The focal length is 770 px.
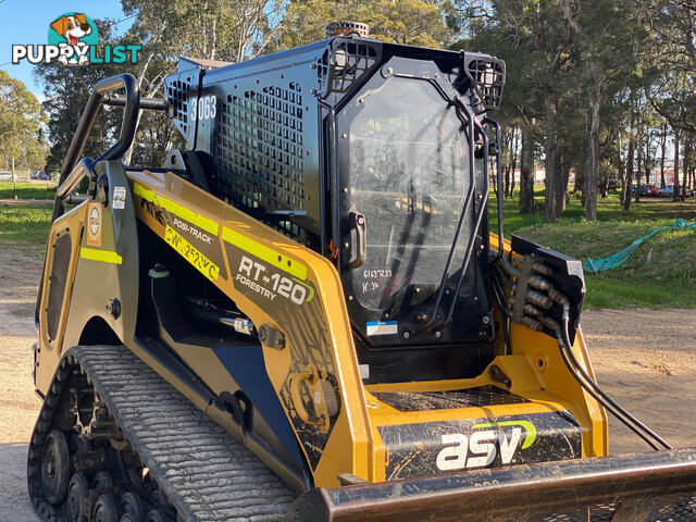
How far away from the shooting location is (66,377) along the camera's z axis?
13.6ft

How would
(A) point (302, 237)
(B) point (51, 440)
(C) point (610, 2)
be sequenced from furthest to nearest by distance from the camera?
1. (C) point (610, 2)
2. (B) point (51, 440)
3. (A) point (302, 237)

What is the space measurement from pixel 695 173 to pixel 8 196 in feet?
187

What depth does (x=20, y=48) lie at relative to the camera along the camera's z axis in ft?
109

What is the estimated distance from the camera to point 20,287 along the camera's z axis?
14438 millimetres

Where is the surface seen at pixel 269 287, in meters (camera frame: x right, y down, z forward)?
(-0.31, 0.11, 3.06)

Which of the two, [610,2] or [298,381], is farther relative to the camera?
[610,2]

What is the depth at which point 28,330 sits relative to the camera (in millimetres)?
10875

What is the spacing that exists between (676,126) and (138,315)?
3416 centimetres

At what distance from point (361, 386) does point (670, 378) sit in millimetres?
6959

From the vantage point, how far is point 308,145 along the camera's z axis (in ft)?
11.5

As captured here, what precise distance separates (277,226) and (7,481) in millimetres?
2970

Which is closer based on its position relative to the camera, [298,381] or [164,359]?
[298,381]

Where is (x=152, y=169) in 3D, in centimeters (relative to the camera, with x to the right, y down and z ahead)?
(-110, -52, 434)

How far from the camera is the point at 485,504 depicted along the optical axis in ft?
7.98

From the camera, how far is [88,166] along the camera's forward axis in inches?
175

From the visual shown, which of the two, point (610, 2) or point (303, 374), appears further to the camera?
point (610, 2)

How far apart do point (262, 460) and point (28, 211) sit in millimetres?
33947

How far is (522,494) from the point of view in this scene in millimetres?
2480

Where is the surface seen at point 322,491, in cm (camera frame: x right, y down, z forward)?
(-7, 66, 221)

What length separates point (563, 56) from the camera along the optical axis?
3356cm

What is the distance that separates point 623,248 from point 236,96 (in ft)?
48.0

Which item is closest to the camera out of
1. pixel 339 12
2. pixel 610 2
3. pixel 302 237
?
pixel 302 237
